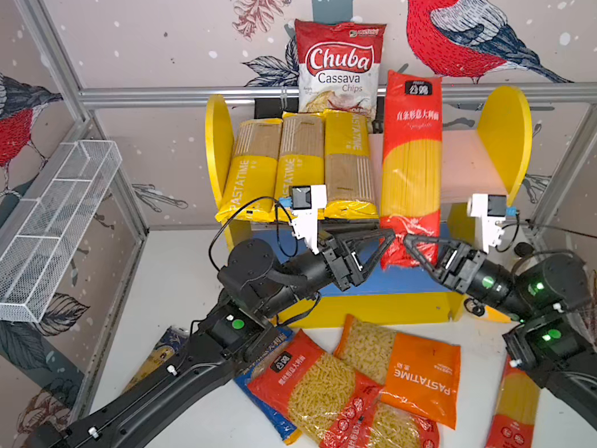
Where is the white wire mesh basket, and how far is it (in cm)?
(78, 185), 90.1 cm
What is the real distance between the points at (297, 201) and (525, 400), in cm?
67.9
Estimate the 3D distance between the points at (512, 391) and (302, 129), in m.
0.702
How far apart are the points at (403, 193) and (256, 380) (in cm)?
50.4
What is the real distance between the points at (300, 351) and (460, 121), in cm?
67.9
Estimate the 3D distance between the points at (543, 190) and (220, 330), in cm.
105.5
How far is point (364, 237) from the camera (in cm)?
54.1
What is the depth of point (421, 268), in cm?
60.1
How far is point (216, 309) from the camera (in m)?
0.560
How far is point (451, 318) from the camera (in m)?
1.025
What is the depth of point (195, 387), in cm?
48.0
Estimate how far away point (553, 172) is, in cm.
113.2
